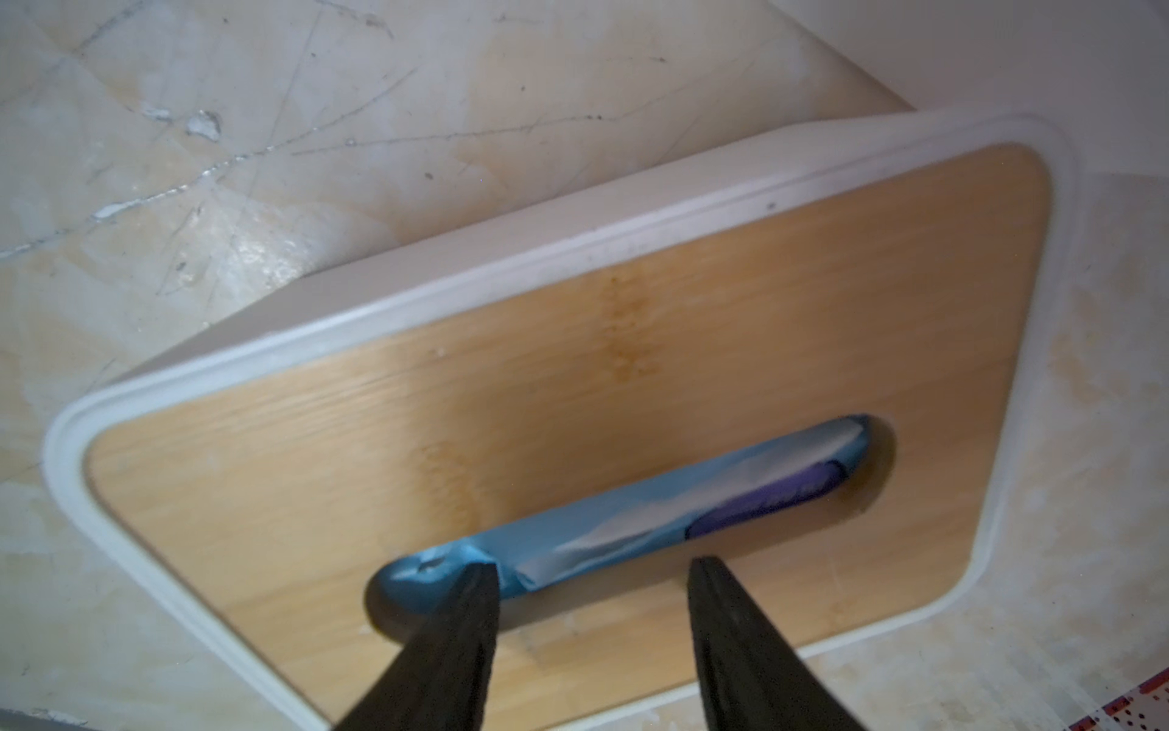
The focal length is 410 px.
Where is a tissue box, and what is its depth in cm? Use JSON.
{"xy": [568, 355], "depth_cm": 7.0}
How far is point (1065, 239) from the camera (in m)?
0.07
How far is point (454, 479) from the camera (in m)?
0.08
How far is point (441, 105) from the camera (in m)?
0.10
